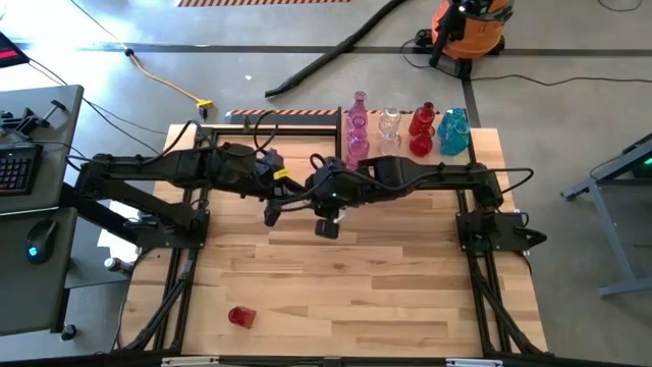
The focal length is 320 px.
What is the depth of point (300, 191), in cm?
75.2
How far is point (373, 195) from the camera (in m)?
0.583
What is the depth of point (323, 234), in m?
0.678
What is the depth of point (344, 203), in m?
0.669
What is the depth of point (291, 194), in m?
0.710
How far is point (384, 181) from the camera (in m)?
0.582
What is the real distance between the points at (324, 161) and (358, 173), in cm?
15.4
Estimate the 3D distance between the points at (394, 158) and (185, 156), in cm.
39.7
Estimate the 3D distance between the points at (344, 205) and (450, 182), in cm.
21.2
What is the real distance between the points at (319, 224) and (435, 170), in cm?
25.6
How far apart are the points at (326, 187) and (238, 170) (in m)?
0.160
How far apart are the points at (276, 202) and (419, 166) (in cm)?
28.5
